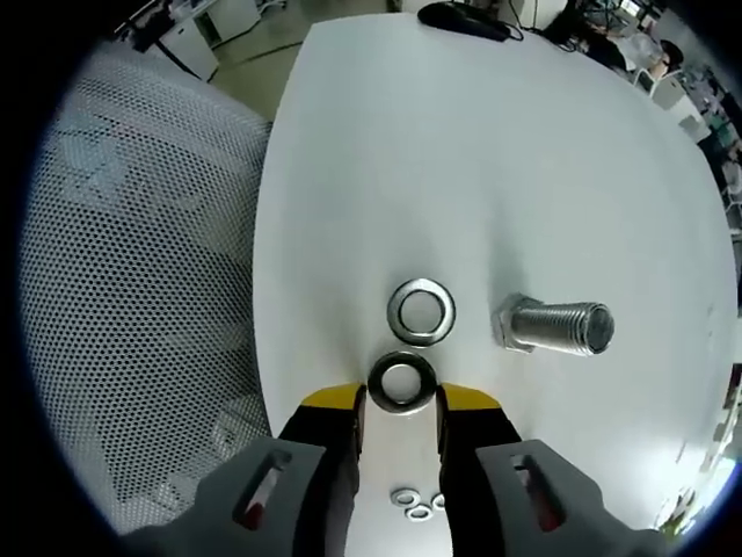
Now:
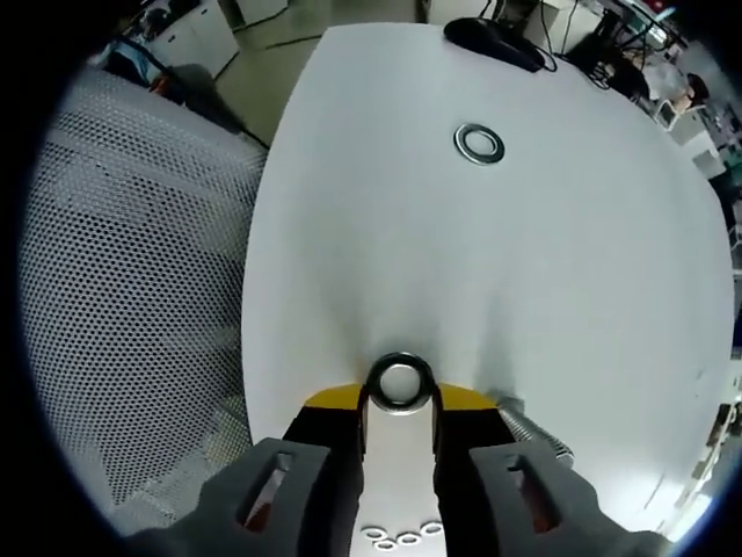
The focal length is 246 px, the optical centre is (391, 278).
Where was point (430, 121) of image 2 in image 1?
[414, 81]
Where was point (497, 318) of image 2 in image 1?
[501, 225]
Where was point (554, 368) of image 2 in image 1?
[566, 276]
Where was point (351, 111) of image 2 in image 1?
[345, 80]
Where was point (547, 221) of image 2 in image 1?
[529, 147]
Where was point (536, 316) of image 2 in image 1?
[536, 224]
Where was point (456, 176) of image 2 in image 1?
[442, 117]
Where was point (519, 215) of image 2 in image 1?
[503, 143]
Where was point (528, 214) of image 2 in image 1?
[510, 142]
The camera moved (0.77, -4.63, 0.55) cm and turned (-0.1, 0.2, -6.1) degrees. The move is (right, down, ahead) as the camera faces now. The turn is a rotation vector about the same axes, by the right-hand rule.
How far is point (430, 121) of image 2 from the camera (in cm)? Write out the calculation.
Match in image 1: (414, 81)
Lens distortion: too large to triangulate
Estimated depth ~ 14.2 cm
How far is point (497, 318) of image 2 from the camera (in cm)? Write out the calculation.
Match in image 1: (501, 225)
Lens distortion: too large to triangulate
Estimated depth ~ 12.6 cm
